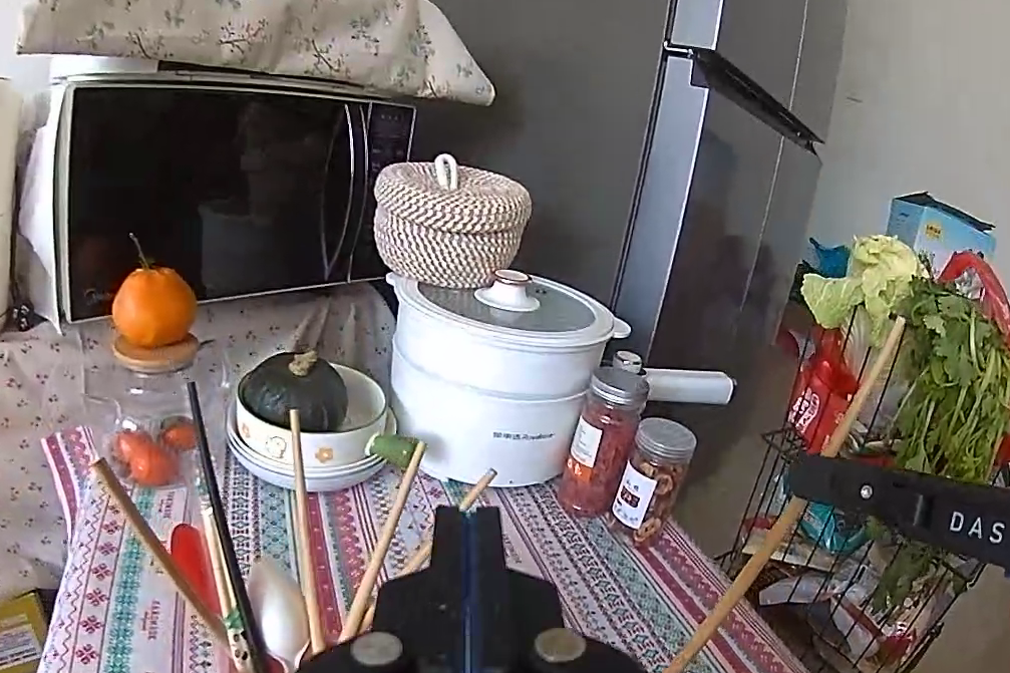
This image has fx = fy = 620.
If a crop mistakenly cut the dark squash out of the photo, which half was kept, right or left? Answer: Right
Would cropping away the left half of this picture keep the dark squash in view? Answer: No
